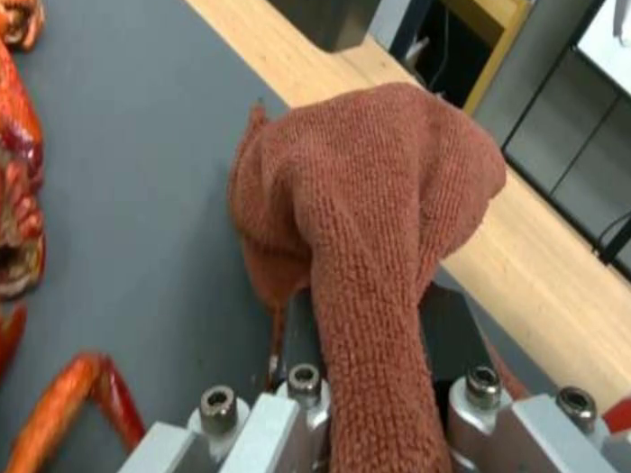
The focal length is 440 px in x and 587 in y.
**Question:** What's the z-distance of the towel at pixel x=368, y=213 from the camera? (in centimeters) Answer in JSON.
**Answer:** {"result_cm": 11.2}

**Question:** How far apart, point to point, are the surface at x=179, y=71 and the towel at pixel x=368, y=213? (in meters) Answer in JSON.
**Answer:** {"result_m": 0.226}

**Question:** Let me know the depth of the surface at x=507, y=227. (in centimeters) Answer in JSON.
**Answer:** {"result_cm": 42.8}

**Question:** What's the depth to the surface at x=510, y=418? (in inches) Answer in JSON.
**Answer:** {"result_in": 3.0}

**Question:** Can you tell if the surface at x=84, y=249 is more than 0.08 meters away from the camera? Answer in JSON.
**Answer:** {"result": true}

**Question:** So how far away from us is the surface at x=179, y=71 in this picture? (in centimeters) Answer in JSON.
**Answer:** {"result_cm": 29.8}

